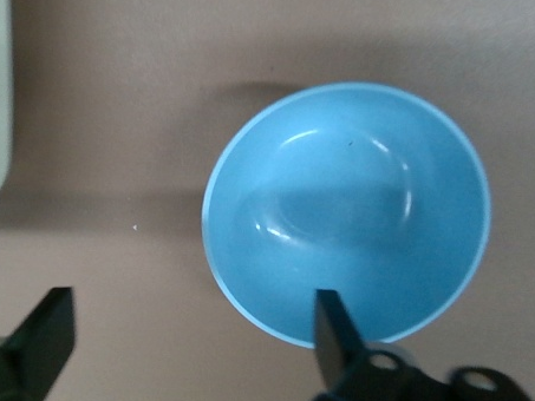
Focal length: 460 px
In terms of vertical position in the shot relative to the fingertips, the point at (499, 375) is further down.
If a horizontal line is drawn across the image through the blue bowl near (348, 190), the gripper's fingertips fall below it.
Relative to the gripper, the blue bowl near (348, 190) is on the right.
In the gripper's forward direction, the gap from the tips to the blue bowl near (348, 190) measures 9 centimetres.
